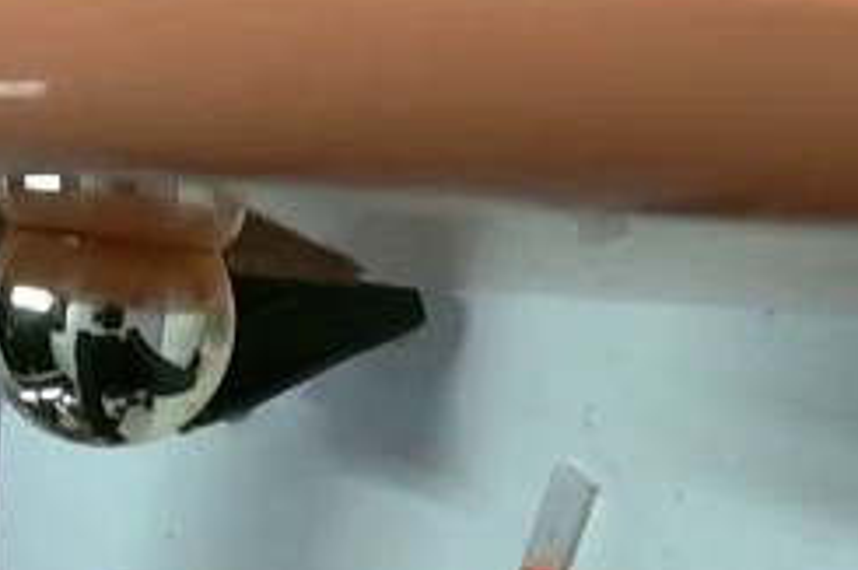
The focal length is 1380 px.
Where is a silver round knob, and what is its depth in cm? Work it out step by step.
Position in the image: (110, 340)
Endpoints: (93, 440), (116, 246)
Span in pixels = √((116 − 93)² + (440 − 246)²) = 195 px
True span ≈ 1.8 cm
Distance from the camera = focal length × true span ÷ span in pixels = 1380 × 1.8 ÷ 195 = 12.7 cm
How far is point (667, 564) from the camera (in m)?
0.359
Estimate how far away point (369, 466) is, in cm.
48.0
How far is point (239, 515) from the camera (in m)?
0.560
